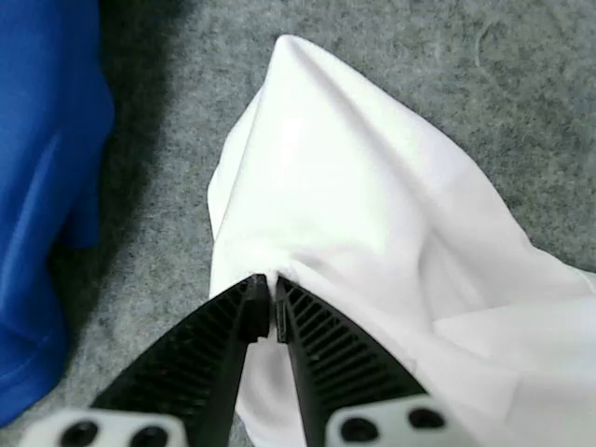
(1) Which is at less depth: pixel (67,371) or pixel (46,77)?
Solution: Pixel (46,77)
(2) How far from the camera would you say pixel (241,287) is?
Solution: 118 mm
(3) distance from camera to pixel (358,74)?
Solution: 132 mm
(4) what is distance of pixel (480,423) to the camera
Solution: 124 mm
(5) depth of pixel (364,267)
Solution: 124 mm
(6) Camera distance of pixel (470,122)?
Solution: 139 mm
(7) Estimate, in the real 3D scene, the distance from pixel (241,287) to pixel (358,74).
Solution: 74 mm
